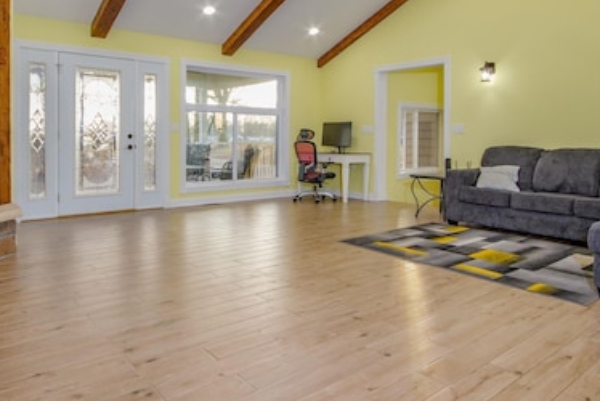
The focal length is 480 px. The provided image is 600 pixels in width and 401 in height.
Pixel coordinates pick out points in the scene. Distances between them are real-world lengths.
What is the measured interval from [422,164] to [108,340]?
23.2ft

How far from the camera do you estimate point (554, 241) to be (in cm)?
485

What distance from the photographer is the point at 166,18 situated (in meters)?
6.36

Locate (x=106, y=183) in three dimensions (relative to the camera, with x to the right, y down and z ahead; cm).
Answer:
(-259, -25, 661)

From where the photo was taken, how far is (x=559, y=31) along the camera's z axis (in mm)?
5457

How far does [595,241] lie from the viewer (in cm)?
314

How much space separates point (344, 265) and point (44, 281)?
2210 mm

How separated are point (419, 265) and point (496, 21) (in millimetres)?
3857

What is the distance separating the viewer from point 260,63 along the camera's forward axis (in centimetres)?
782

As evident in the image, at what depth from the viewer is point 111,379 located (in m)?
2.21

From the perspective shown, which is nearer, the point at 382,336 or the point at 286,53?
the point at 382,336

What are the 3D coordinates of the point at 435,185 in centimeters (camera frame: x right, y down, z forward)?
(218, -26, 772)

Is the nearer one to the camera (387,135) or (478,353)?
(478,353)

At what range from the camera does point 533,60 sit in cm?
572

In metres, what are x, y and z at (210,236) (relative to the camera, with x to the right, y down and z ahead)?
(-0.91, 0.35, 5.12)

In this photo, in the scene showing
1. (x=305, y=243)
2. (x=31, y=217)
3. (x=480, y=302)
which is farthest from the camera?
(x=31, y=217)

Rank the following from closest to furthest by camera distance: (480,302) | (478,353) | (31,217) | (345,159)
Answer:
(478,353) → (480,302) → (31,217) → (345,159)

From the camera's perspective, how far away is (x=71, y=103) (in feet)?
20.1

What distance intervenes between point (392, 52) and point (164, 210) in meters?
4.19

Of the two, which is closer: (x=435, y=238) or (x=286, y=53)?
(x=435, y=238)

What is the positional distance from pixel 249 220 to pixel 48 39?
3346 millimetres

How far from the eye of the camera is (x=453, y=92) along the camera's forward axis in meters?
6.55

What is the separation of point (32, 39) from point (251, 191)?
379 cm
